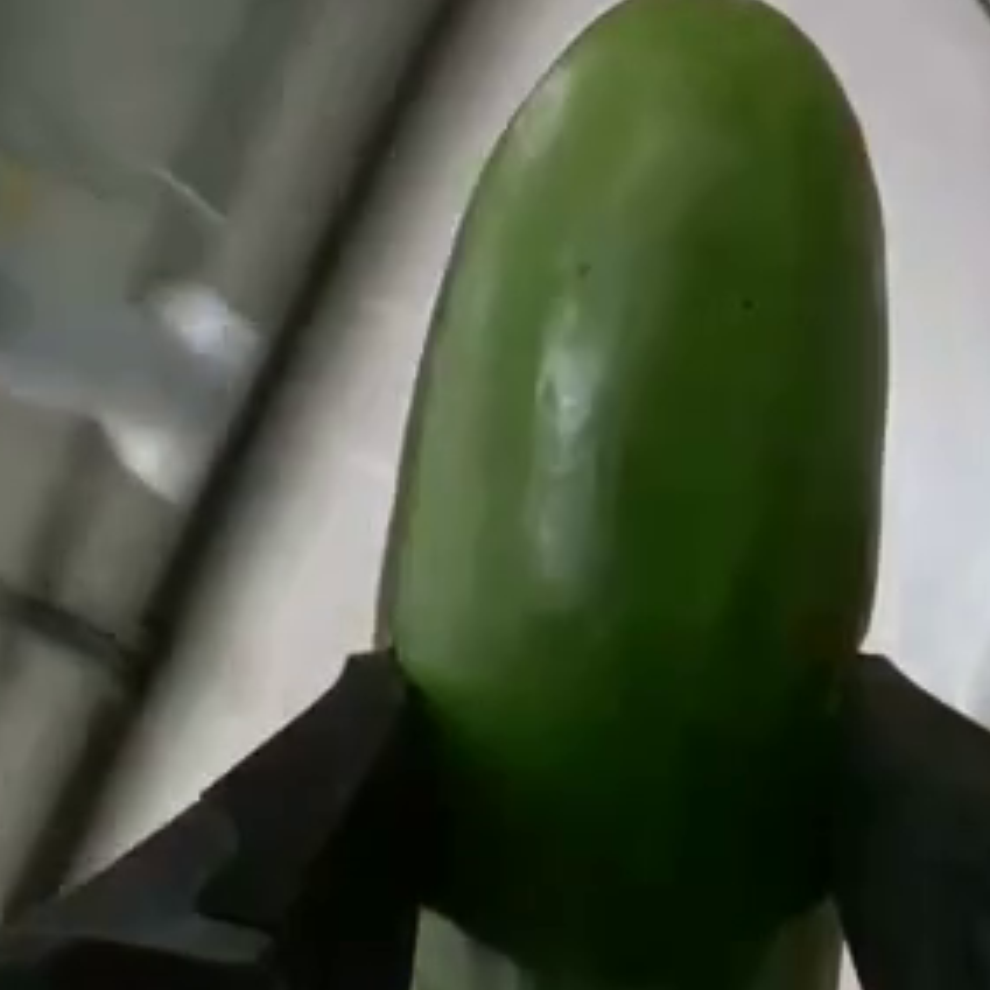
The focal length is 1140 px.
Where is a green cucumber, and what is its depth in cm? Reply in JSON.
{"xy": [634, 522], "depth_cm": 8.9}
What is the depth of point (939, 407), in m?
0.26
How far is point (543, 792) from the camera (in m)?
0.09
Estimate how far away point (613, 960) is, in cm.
9.5
